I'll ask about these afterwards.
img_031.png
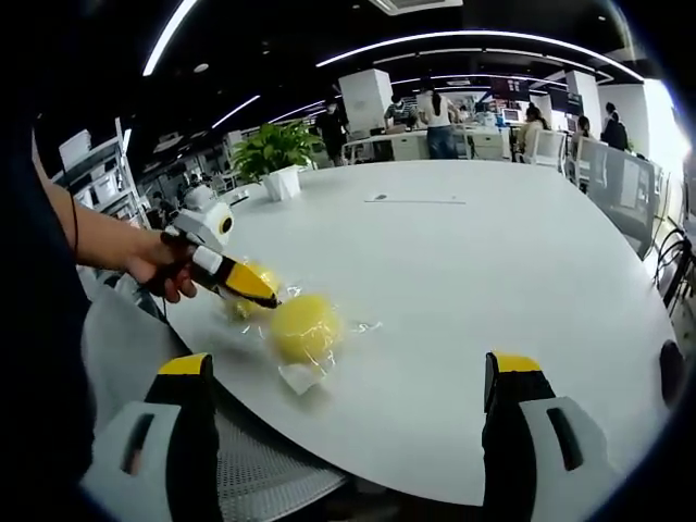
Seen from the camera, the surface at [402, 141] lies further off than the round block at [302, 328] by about 2.67m.
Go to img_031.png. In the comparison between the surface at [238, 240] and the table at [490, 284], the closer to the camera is the table at [490, 284].
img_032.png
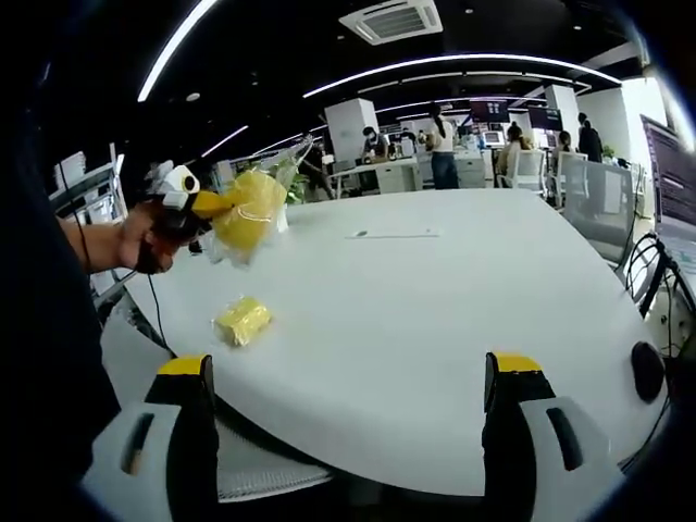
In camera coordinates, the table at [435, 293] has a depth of 0.38m.
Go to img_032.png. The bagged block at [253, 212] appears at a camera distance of 0.19m.
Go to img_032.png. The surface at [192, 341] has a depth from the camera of 0.38m.
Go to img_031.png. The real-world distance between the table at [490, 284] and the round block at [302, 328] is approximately 0.25m.
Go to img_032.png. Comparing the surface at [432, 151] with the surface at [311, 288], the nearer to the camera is the surface at [311, 288].
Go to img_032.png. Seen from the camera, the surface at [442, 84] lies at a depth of 4.07m.
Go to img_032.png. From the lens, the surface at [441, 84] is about 4.09m away.
